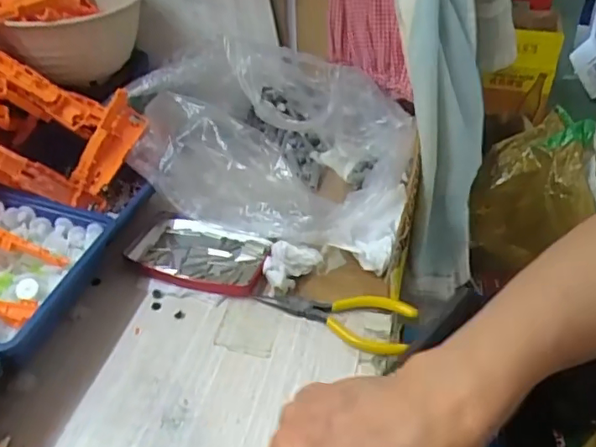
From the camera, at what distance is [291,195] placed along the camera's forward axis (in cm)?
45.9

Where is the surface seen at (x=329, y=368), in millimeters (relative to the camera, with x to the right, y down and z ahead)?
(23, 104, 393)

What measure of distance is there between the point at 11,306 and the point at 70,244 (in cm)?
7.2

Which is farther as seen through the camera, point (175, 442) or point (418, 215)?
point (418, 215)

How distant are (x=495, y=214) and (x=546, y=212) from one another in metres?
0.077

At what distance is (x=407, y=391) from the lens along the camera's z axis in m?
0.247

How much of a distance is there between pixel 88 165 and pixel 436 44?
0.323 m

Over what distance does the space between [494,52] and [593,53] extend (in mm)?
2277

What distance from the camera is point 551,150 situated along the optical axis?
2.951 feet

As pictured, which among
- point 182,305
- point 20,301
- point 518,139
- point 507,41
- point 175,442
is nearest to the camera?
point 175,442

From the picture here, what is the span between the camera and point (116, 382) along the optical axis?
39.0 cm

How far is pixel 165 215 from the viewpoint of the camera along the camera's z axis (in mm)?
522

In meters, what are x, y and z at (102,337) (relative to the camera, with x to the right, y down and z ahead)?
(-0.156, 0.091, 0.436)

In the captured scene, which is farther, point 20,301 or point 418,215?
point 418,215

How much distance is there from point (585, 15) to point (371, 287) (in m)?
2.555

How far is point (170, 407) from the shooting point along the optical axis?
37.1cm

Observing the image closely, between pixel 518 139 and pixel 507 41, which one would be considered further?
pixel 518 139

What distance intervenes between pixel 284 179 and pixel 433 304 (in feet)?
0.673

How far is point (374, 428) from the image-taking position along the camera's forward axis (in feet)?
0.777

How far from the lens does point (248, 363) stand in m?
0.399

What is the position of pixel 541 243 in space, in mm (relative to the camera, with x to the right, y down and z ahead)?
(370, 30, 833)

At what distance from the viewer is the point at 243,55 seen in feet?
1.740

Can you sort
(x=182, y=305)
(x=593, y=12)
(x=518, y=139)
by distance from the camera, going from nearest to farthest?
(x=182, y=305) → (x=518, y=139) → (x=593, y=12)
